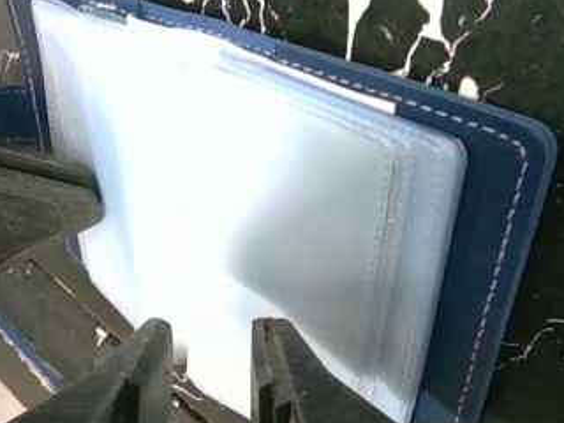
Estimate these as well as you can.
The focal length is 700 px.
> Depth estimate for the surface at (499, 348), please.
around 5.1 inches
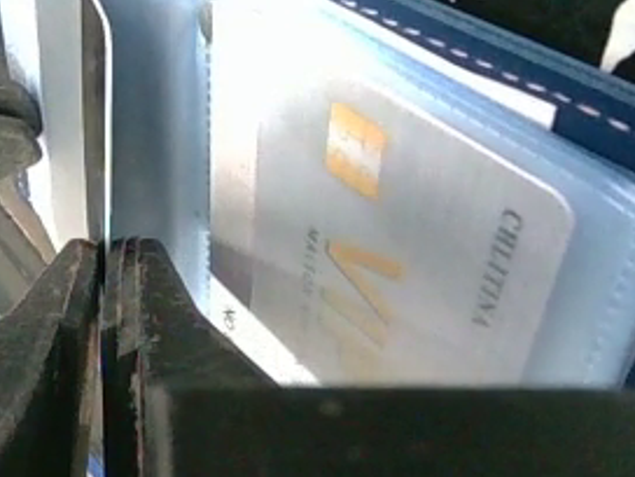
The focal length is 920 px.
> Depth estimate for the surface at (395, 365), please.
around 5.0 inches
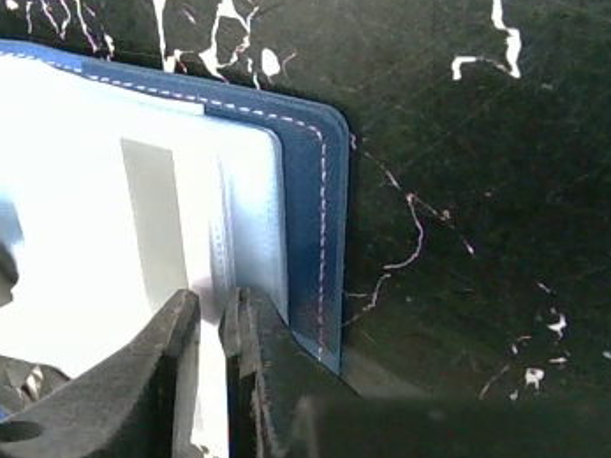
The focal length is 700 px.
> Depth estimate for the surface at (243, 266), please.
around 5.8 inches
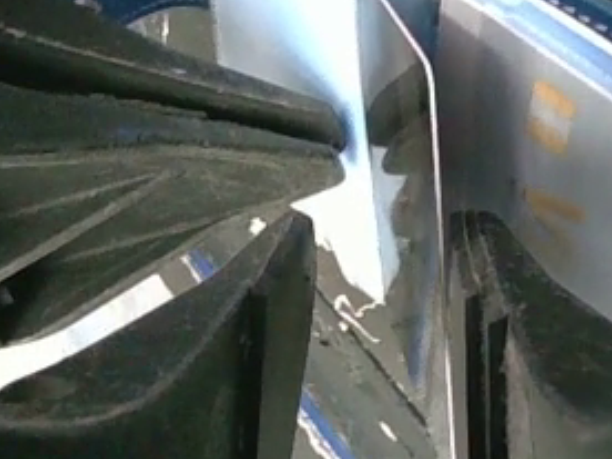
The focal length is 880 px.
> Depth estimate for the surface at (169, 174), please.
around 6.8 inches
